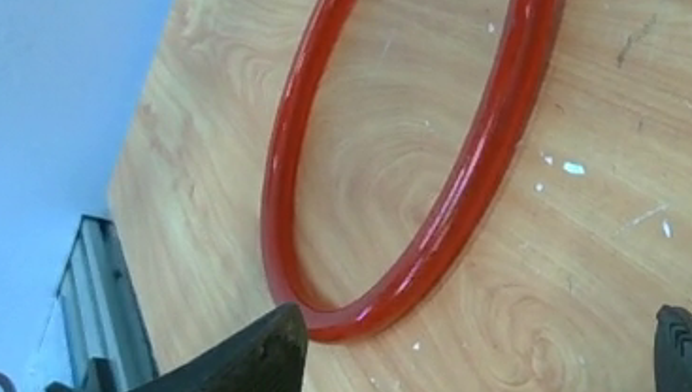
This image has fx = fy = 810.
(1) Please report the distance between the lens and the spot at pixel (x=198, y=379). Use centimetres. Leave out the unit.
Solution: 11.1
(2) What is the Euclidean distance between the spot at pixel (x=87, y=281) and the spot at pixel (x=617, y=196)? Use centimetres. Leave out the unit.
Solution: 55.8
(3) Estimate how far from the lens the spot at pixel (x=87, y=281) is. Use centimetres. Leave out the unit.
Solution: 67.8
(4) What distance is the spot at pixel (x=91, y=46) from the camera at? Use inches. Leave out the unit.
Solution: 27.5
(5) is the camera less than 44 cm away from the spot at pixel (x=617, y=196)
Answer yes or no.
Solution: Yes.
